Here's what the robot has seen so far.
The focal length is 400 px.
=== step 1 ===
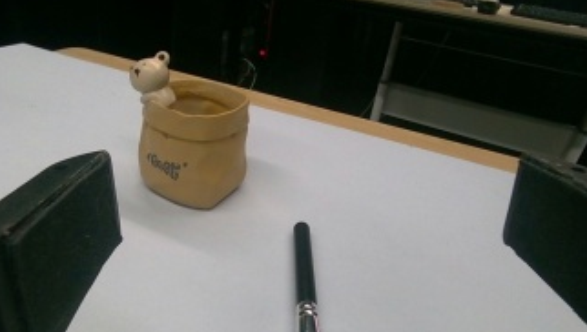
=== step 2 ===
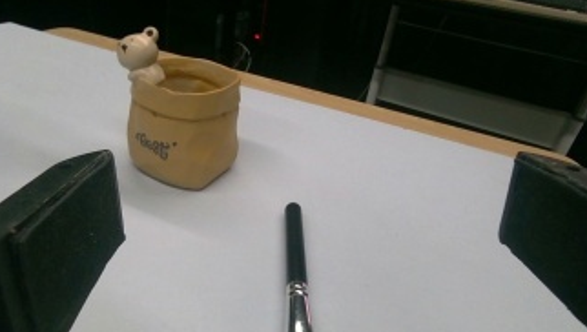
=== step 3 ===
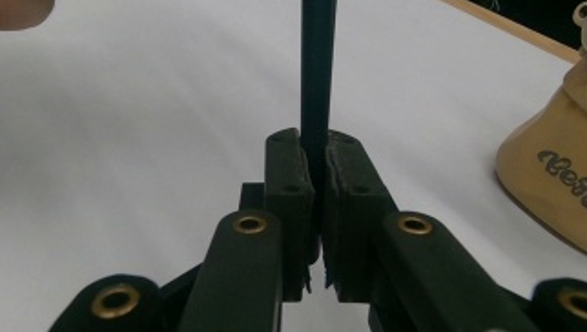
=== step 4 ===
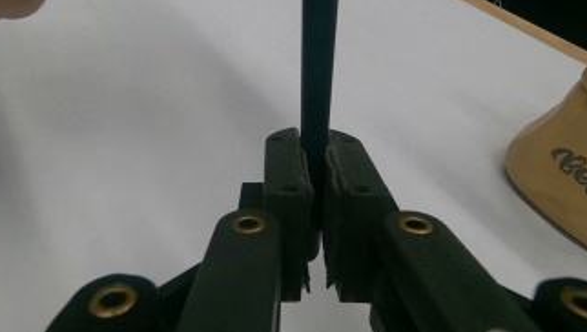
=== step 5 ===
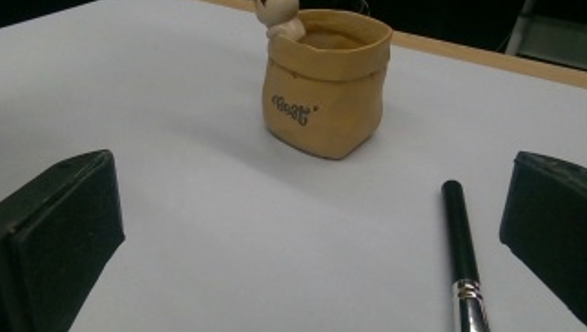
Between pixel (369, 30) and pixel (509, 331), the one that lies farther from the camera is pixel (369, 30).
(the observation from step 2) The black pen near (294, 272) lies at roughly 22.1 cm from the camera.
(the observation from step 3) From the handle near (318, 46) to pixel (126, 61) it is 21.7 cm.
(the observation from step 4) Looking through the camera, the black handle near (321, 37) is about 7.9 cm away.
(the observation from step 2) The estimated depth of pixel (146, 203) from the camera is 27.2 cm.
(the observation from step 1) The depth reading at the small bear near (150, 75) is 26.2 cm.
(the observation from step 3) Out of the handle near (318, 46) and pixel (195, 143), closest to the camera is the handle near (318, 46).
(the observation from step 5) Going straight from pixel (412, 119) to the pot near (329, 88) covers 10.3 cm.
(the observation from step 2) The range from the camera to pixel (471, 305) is 23.2 cm.
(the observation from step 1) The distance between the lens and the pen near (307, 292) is 22.4 cm.
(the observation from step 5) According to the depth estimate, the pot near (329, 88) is 23.4 cm from the camera.
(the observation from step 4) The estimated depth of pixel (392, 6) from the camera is 36.3 cm.
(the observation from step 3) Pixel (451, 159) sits 23.3 cm from the camera.
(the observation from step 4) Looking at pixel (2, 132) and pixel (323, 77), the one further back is pixel (2, 132).
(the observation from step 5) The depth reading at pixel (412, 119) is 30.8 cm.
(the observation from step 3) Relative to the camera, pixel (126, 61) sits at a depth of 25.3 cm.
